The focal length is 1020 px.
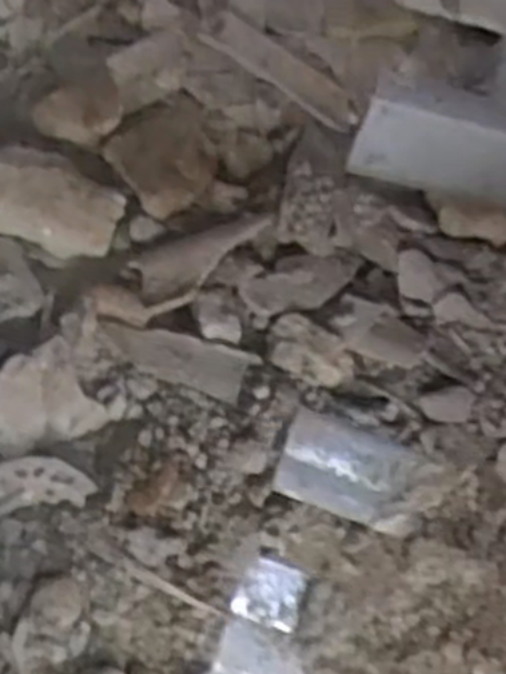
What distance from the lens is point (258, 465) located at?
57.0 centimetres

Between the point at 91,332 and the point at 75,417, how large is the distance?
2.00 inches

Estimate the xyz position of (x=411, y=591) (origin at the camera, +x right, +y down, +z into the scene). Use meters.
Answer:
(0.040, 0.066, 0.270)

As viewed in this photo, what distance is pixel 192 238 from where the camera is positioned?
0.65 metres

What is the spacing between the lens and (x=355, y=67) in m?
0.74

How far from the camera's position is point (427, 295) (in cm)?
65.7

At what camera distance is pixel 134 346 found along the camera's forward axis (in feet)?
1.95

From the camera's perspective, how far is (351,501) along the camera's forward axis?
0.914ft

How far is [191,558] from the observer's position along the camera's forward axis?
54.6 cm

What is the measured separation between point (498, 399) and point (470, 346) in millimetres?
40

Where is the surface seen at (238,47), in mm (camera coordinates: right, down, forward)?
(-11, -200, 709)

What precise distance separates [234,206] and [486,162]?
336 millimetres

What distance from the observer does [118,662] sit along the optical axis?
0.53 meters

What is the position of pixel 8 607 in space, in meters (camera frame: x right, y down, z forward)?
(-0.132, 0.146, 0.541)

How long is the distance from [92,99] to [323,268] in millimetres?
190

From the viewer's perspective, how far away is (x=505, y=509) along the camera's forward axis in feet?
0.92

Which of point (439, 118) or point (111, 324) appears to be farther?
point (111, 324)

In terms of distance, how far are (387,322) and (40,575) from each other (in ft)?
0.85

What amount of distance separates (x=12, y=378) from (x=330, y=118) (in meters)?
0.30
